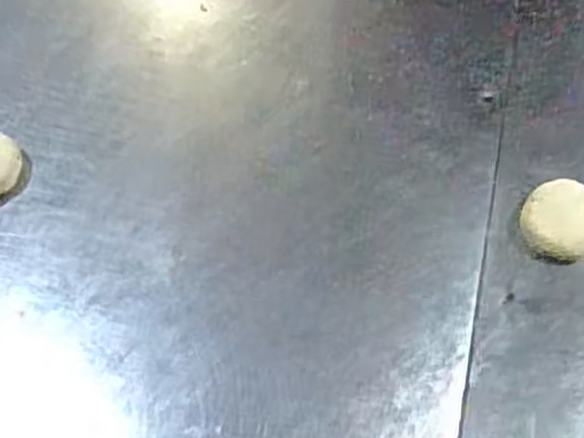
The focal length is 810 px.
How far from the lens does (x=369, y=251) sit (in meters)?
0.664

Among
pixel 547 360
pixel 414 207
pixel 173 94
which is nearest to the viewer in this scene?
pixel 547 360

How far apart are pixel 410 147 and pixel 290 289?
176 millimetres

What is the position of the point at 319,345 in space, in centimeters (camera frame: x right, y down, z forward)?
(2.1, 9.7, 61.5)

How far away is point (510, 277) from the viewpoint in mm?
640

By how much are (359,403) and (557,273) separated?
195 mm

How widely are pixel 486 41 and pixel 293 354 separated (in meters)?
0.372

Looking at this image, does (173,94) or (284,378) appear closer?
(284,378)

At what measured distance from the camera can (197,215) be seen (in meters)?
0.682

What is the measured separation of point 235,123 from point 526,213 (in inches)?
10.57

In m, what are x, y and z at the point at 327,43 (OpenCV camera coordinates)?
(0.035, -0.166, 0.783)

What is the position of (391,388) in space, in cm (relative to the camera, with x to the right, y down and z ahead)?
(7.4, 12.7, 59.4)

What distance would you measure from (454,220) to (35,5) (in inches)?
18.79

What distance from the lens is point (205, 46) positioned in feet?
2.594

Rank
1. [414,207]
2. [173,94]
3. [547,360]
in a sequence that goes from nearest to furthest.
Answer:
1. [547,360]
2. [414,207]
3. [173,94]

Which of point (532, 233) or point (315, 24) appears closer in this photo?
point (532, 233)

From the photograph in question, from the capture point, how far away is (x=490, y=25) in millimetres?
788

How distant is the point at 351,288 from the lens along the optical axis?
0.644 metres

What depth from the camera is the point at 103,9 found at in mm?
838

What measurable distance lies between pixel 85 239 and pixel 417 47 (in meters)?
0.353

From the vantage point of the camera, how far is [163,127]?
737mm

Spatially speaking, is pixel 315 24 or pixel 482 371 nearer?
pixel 482 371

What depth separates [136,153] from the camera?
0.725m
